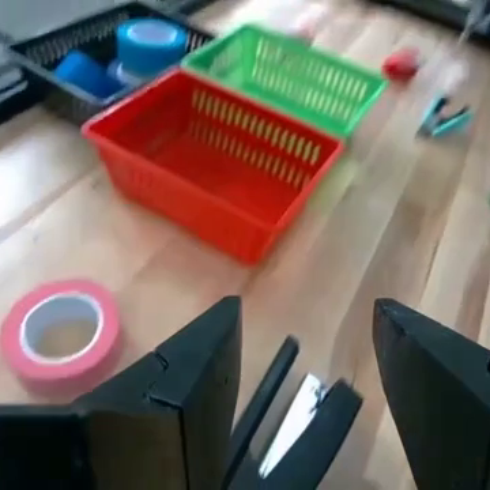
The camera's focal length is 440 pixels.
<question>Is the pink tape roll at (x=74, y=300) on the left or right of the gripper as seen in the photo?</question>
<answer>Left, no doubt.</answer>
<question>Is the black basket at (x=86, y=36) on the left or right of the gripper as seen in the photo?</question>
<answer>Left, no doubt.</answer>
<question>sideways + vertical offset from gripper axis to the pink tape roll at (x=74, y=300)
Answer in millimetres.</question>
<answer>In the gripper frame, pointing the fingers straight at the pink tape roll at (x=74, y=300) calls for a shift of 124 mm left and 59 mm down.</answer>
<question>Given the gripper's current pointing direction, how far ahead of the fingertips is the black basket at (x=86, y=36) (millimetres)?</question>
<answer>350 mm along the approach axis.</answer>
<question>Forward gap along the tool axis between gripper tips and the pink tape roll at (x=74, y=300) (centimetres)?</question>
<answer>The pink tape roll at (x=74, y=300) is 13.2 cm ahead.</answer>
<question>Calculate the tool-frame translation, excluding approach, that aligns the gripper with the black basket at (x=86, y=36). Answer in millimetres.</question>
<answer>In gripper coordinates, pointing the fingers straight at the black basket at (x=86, y=36) calls for a shift of 182 mm left and 103 mm up.</answer>
